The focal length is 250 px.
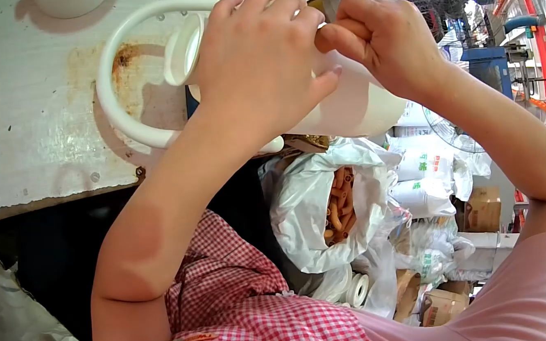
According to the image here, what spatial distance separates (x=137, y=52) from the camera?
0.30 m

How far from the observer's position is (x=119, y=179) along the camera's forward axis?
29.1cm

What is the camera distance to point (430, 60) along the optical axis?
0.578 feet

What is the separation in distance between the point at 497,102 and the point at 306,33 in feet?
0.62

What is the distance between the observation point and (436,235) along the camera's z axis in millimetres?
2720

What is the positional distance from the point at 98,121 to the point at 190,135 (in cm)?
19.8

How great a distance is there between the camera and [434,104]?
0.637 feet

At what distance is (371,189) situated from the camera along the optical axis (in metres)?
0.72

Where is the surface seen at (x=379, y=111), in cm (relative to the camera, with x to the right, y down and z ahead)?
(17.1, -9.4, 37.3)

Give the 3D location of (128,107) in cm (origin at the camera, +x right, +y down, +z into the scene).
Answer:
(-20.1, -8.4, 30.0)

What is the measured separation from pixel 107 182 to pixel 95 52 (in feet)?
0.58

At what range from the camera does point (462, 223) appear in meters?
3.08

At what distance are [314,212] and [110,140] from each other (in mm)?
513

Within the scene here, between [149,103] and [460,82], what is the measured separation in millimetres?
381

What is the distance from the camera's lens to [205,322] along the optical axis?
335mm

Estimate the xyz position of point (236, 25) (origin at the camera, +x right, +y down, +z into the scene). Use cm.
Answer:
(-2.9, -10.8, 16.5)

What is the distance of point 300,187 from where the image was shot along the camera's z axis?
0.62 metres

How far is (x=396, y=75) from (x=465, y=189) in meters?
3.32
